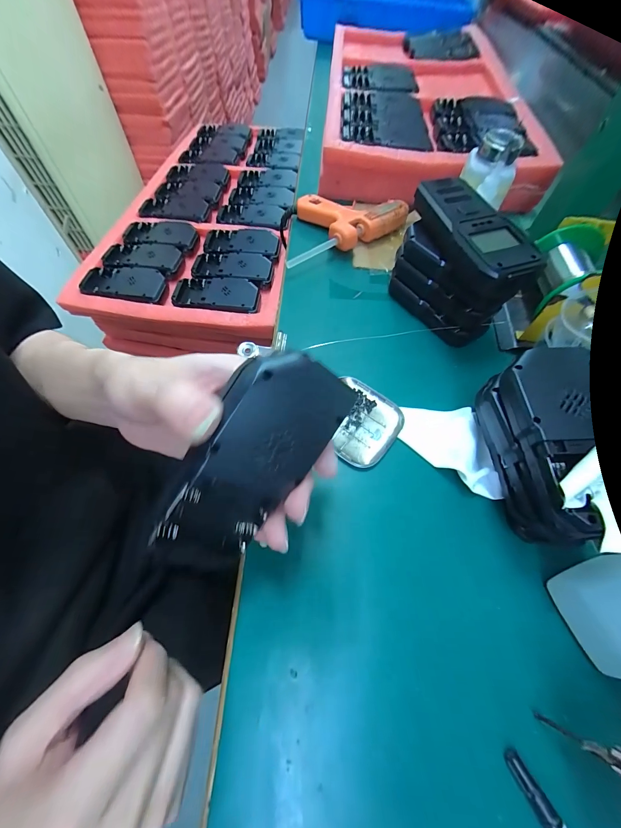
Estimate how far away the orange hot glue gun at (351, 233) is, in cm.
38.4
